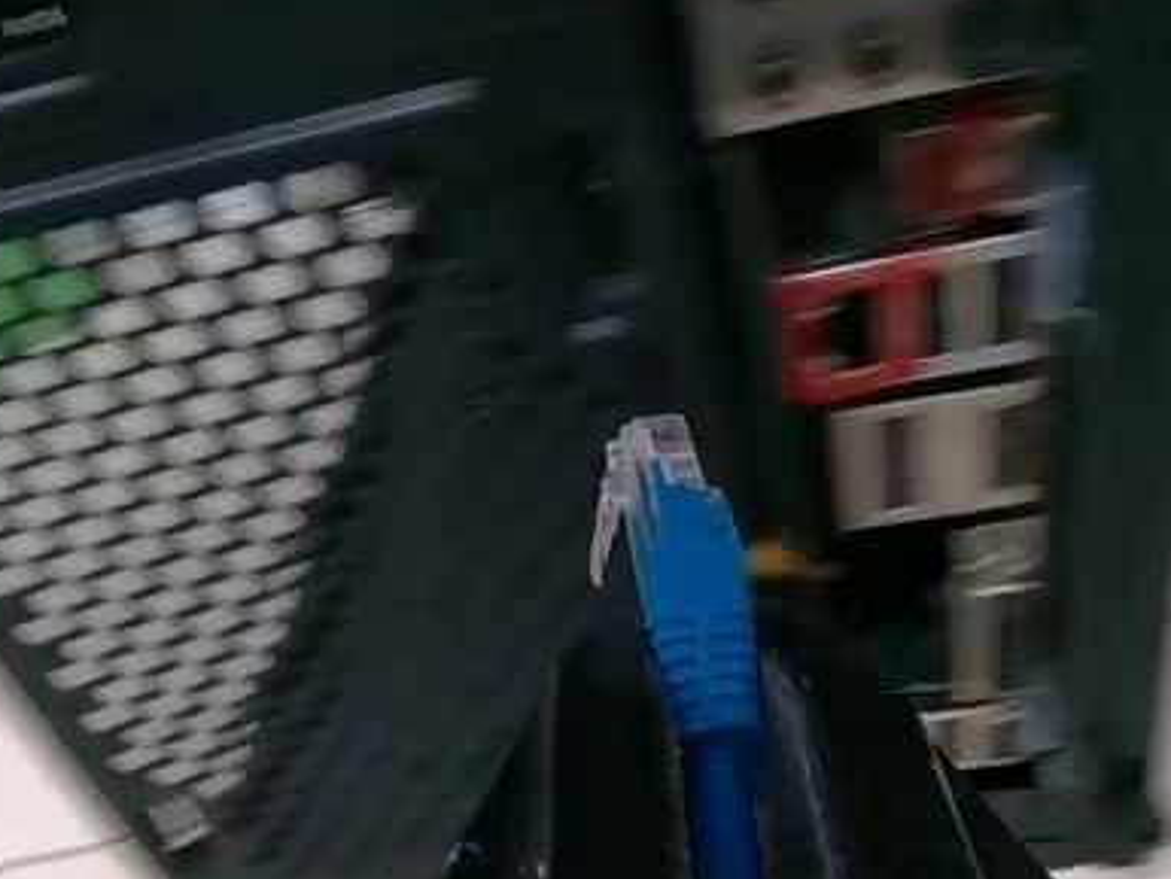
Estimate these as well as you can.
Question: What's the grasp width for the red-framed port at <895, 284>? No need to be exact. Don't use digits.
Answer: two centimetres

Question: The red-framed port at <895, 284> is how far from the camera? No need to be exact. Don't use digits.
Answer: sixteen centimetres

